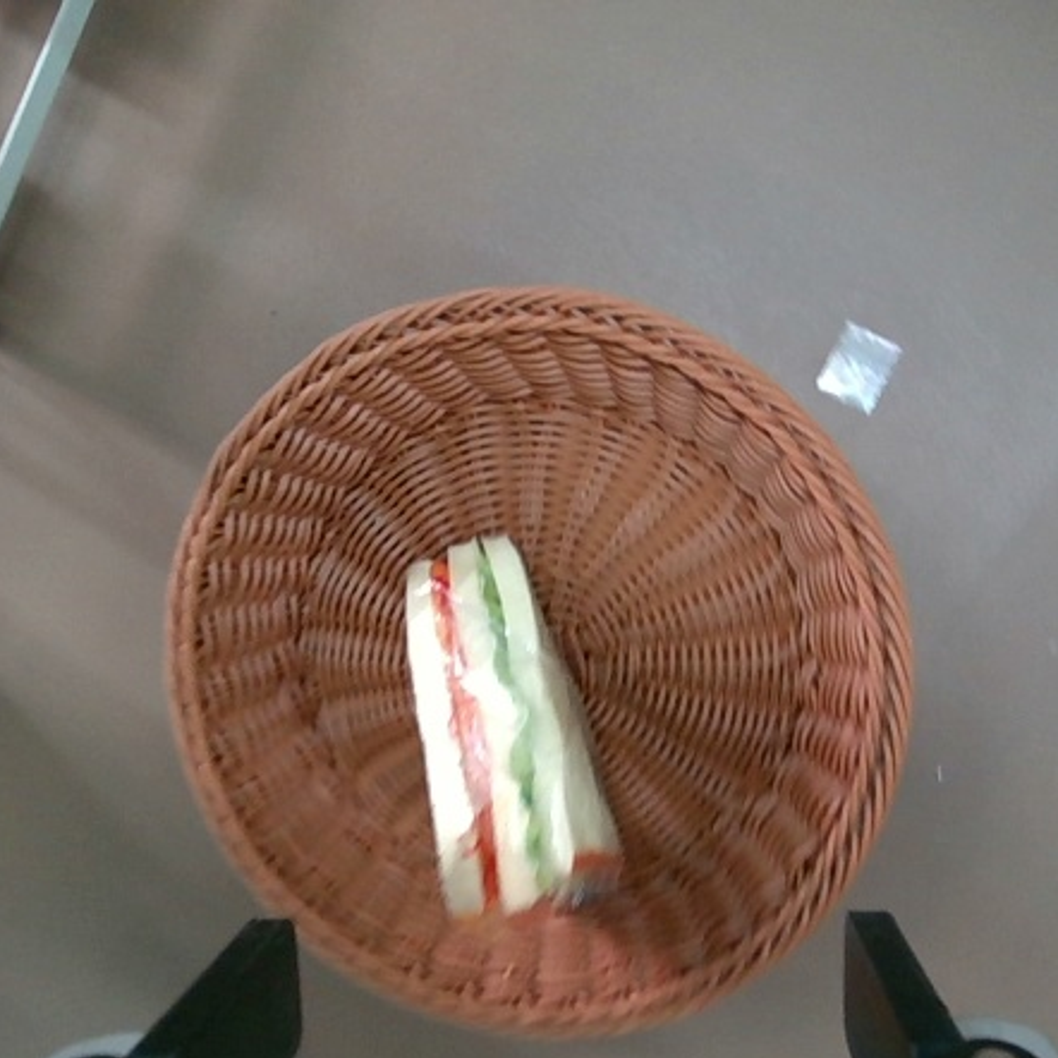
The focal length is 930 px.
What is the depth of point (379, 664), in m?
0.404
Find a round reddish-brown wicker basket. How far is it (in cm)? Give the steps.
Pixel: (700, 537)
Endpoints: (270, 392), (808, 930)
Size in pixels = sqrt((808 - 270)^2 + (930 - 392)^2) = 761 px
Actual size ≈ 29.2 cm
Depth = focal length * actual size / size in pixels = 930 * 29.2 / 761 = 35.7 cm
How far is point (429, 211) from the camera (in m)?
0.394
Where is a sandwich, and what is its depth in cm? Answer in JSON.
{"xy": [523, 824], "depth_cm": 30.4}
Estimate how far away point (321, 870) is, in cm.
39.6
